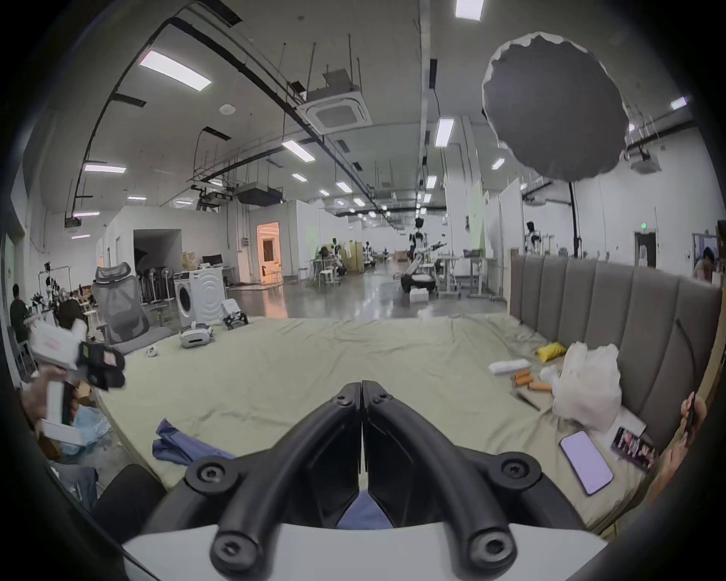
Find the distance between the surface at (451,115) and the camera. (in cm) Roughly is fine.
461
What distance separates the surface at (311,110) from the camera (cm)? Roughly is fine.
253
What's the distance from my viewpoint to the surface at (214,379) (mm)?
590
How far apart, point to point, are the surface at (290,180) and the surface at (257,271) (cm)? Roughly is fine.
357
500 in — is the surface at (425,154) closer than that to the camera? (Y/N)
Y.
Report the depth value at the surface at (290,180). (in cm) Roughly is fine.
702
